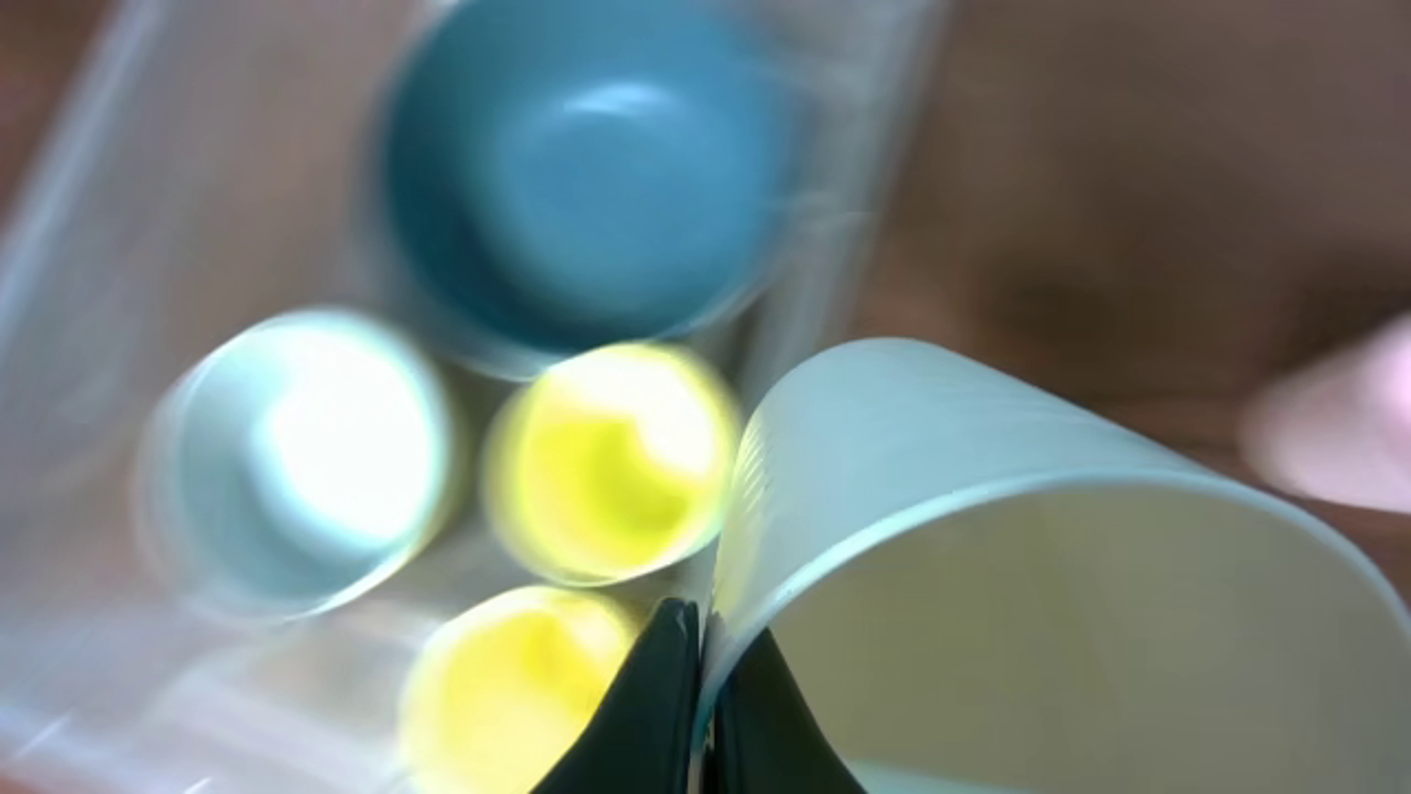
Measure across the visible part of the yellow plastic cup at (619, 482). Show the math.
Actual size ≈ 7.4 cm
Endpoints: (578, 357), (648, 569)
Size in the image = √((648 − 578)² + (569 − 357)²) = 223 px
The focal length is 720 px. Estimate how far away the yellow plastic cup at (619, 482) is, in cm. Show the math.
Depth = focal length × actual size / size in the image = 720 × 7.4 / 223 = 23.9 cm
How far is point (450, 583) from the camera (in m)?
0.35
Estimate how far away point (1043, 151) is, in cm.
36.8
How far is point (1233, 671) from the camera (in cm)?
11.5
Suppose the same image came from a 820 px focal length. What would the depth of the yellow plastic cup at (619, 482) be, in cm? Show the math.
Depth = focal length × actual size / size in the image = 820 × 7.4 / 223 = 27.2 cm
